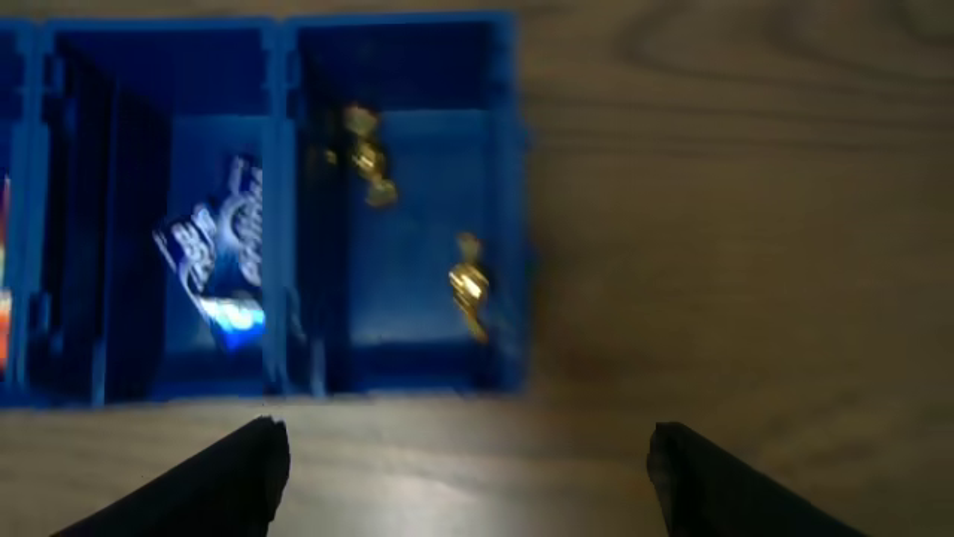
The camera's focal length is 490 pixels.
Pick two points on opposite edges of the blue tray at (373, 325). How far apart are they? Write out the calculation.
Physical span ≈ 9.7 cm
Opposite edges: (283, 205), (524, 201)
Span in the image = √((524 - 283)² + (205 - 201)²) = 241 px
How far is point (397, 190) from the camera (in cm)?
27.8
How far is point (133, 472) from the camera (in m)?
0.259
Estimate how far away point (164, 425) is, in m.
0.262
